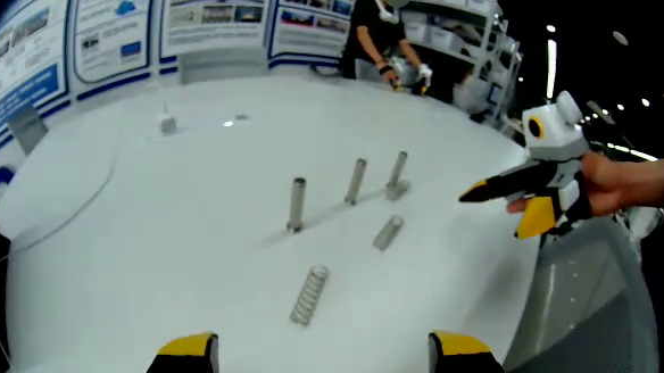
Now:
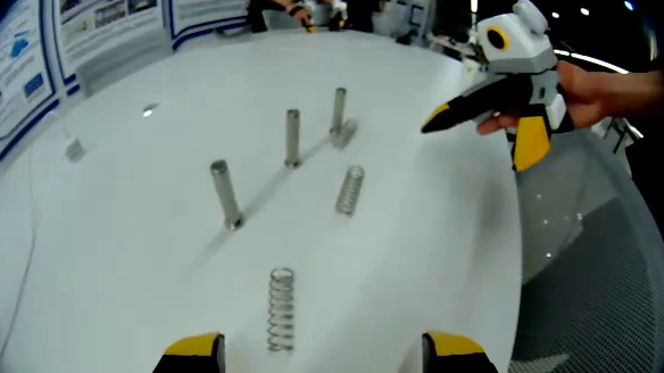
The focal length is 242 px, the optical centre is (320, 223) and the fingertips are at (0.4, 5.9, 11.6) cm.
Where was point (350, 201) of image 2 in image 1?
[386, 241]
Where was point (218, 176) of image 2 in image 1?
[297, 189]
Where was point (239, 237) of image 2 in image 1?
[294, 240]
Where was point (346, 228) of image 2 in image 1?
[376, 258]
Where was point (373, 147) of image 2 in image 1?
[418, 206]
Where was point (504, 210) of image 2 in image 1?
[514, 286]
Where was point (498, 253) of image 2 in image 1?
[495, 318]
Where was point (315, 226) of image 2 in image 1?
[354, 251]
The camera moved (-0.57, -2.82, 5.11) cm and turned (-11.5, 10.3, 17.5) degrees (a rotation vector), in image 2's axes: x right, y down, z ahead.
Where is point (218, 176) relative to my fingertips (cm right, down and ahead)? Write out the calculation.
Same point in image 1: (297, 189)
Lens distortion: too large to triangulate
Depth ≈ 13.9 cm
Right of the camera ≈ -6.3 cm
Down from the camera ≈ -2.9 cm
From the fingertips = (right, down, depth) - fingertips = (-6.3, -2.9, 13.9) - (0.4, 5.9, 11.6) = (-6.7, -8.8, 2.3) cm
If I closed now, would that point be between the fingertips? no
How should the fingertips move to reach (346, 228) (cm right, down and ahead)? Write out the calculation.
Same point in image 1: (376, 258)
Lens distortion: small
Corrected for the turn = (376, 258) rotated by (11.5, -10.3, -17.5) degrees = (332, 198)
Disparity in y = 198 - 228 = -30 px
Pixels from centre = 198 - 223 = -25 px
Depth = (focal length · move down - pixels from centre · move ahead) / disparity = (242 · (-2.82) - (-25) · 5.11) / (-30) = (-682.44 - (-127.75)) / (-30) = -554.69 / (-30) = 18.5 cm
Right of the camera = (x - centre x) · depth / focal length = (346 - 320) · 18.5 / 242 = 2.0 cm
Down from the camera = (y - centre y) · depth / focal length = (228 - 223) · 18.5 / 242 = 0.4 cm
From the fingertips = (right, down, depth) - fingertips = (2.0, 0.4, 18.5) - (0.4, 5.9, 11.6) = (1.6, -5.5, 6.9) cm
If I closed now, would that point be between the fingertips? no
